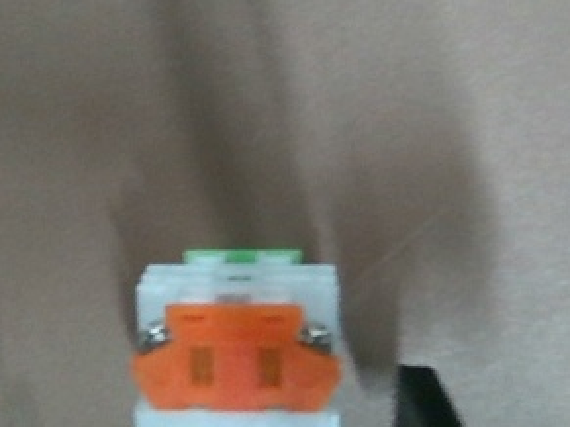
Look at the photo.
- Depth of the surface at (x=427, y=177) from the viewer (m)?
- 0.154 m.
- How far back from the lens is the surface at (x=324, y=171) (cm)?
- 15.4 cm.
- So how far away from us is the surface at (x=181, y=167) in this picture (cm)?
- 15.3 cm.
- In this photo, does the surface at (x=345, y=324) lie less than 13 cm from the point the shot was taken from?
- No.
